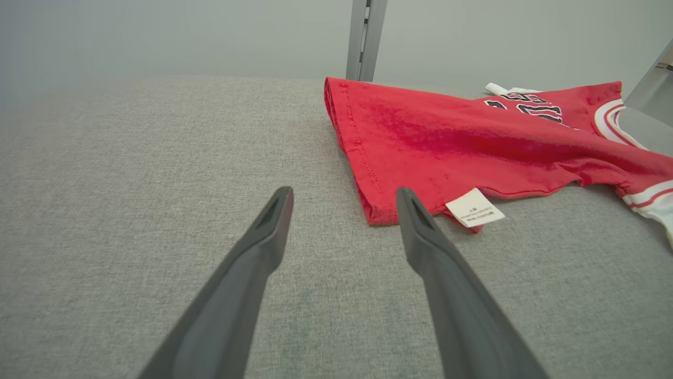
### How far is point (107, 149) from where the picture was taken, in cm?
22.0

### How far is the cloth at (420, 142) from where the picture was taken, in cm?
23.1

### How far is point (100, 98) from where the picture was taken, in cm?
29.3

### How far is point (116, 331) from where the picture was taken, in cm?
12.6

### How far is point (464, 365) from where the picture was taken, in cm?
5.4

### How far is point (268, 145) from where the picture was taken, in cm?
23.9

